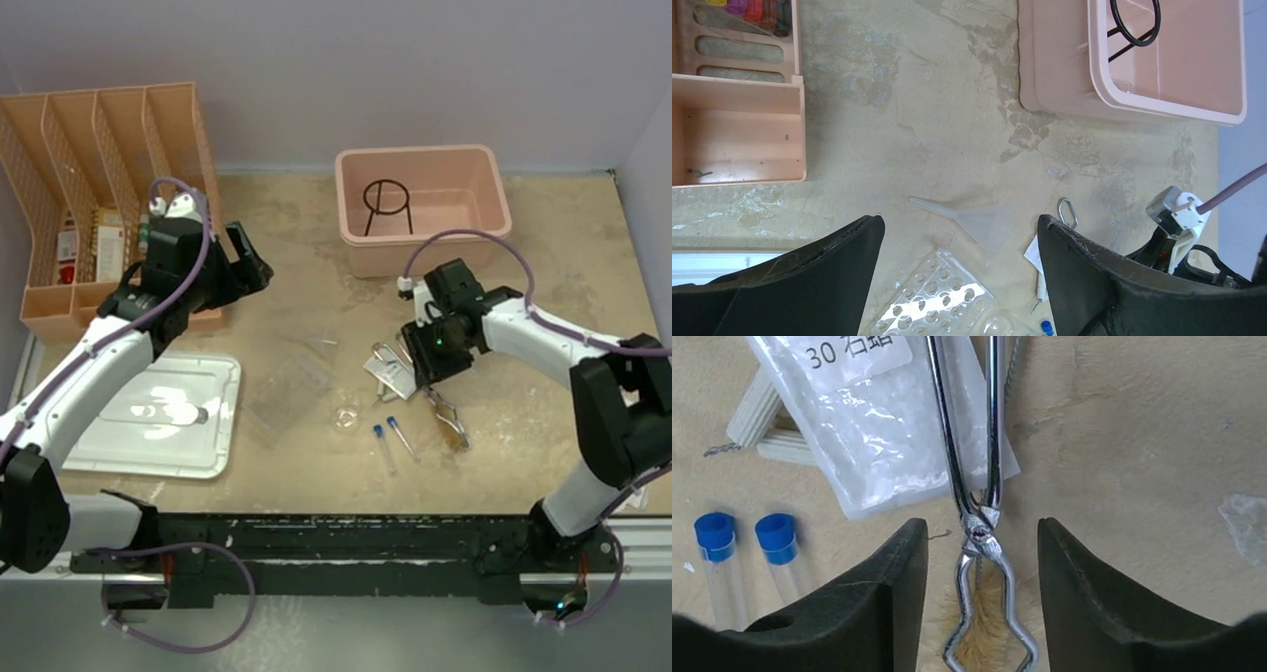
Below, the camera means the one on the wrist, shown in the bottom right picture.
the test-tube brush @ (971, 646) z distance from camera (mm): 188
the spot at (805, 635) distance from viewpoint (mm): 64
the spot at (1237, 422) depth estimate (mm): 135
lens-to-spot at (1204, 455) distance (mm): 143
shallower of the spot at (1160, 588) and the spot at (839, 444): spot at (839, 444)
the spot at (1029, 588) depth from viewpoint (mm): 189
